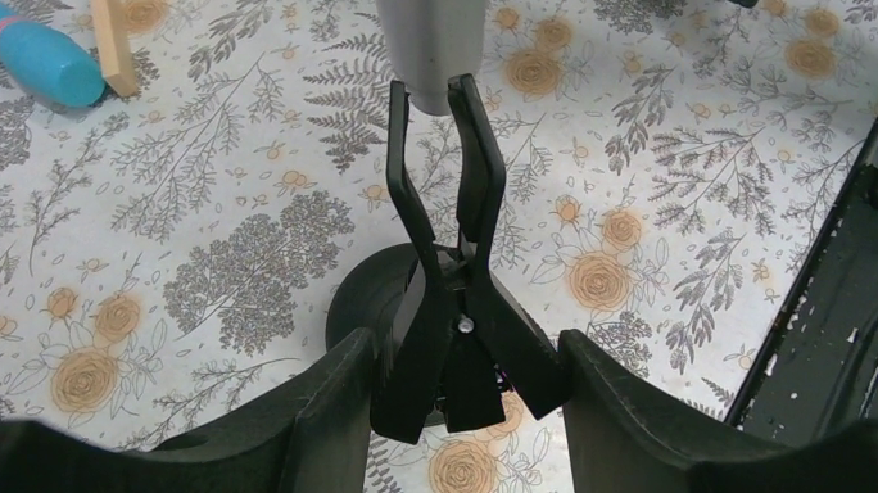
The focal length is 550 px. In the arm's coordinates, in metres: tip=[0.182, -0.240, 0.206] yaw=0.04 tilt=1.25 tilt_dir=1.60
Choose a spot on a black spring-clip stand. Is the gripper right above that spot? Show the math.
Black spring-clip stand: pixel (465, 348)
Spot straight below the gripper: (473, 334)
Offset right in the picture: about -0.001 m
Offset up in the picture: about -0.008 m
Picture right, in the arm's axes = (cos(yaw), sin(yaw)) = (cos(0.04), sin(0.04)) = (0.999, 0.040)
Picture up, in the arm's axes = (-sin(yaw), cos(yaw)) = (-0.040, 0.999)
Move = offset right * picture right + offset up * picture up = -0.001 * (0.999, 0.040) + (-0.008) * (-0.040, 0.999) = (-0.001, -0.008) m
New position = tip + move = (0.182, -0.240) + (-0.001, -0.008) = (0.181, -0.248) m
Length of the move = sqrt((-0.001)^2 + (-0.008)^2) = 0.008 m
Lined up (within 0.02 m)? 0.008 < 0.02, so yes
